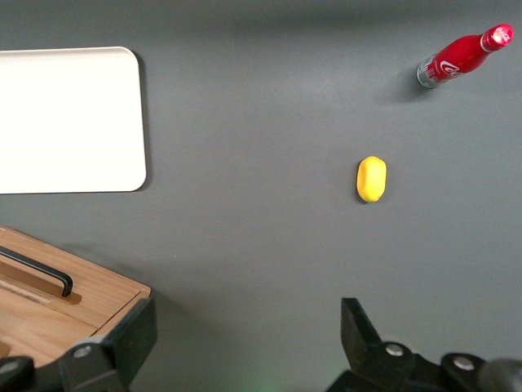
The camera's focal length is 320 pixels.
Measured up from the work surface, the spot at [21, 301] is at 176 mm.
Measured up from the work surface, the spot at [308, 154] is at 0 mm.
